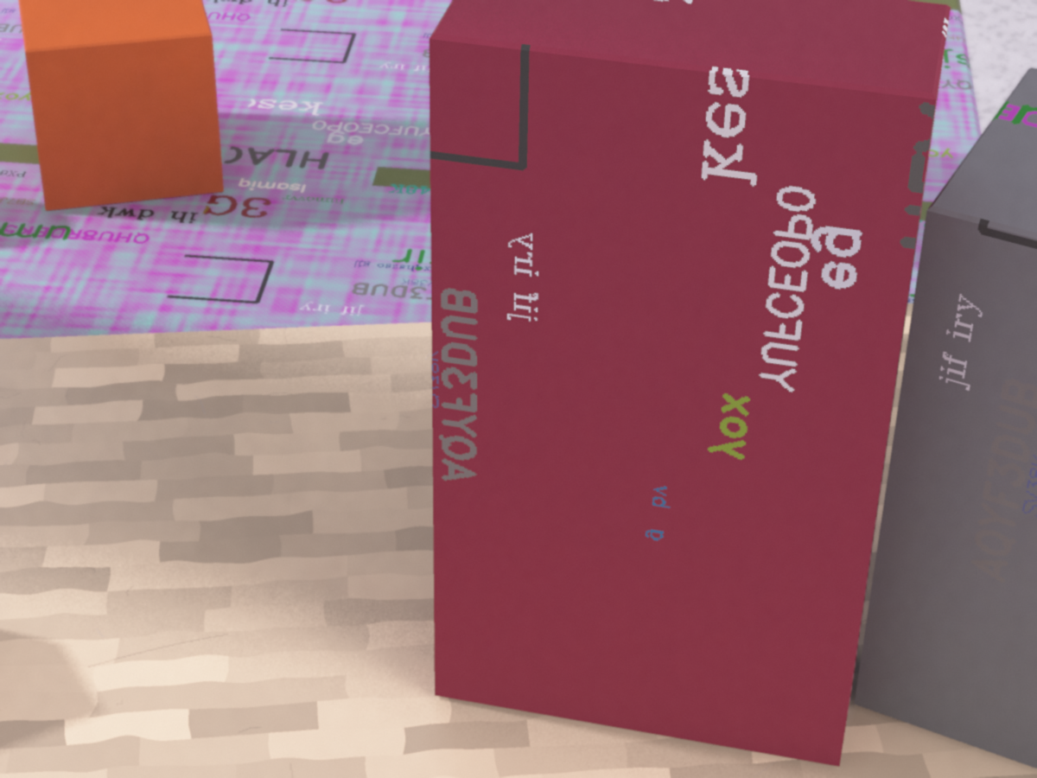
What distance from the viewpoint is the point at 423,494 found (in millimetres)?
544

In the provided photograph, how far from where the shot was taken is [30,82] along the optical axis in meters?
0.631

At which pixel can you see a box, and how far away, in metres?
[669, 351], 0.416 metres

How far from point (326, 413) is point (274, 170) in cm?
13.5

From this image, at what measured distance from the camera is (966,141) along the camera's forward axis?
2.306ft

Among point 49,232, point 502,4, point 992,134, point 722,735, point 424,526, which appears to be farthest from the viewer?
point 49,232

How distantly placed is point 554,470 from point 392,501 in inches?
4.34

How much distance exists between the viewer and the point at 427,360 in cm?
59.2

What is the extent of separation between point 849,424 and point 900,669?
81 millimetres

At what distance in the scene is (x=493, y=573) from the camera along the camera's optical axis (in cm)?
45.8

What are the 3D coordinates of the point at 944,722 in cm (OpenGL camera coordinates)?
(9.4, -7.3, -47.3)

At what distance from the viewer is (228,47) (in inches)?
29.49

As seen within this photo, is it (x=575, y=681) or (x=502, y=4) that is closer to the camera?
(x=502, y=4)

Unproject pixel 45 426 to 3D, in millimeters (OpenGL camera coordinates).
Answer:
(-125, -10, -565)

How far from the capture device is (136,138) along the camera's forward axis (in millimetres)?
650

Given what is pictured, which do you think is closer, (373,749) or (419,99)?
(373,749)

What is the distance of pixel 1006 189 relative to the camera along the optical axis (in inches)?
16.28

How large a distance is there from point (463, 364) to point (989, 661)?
13.2cm
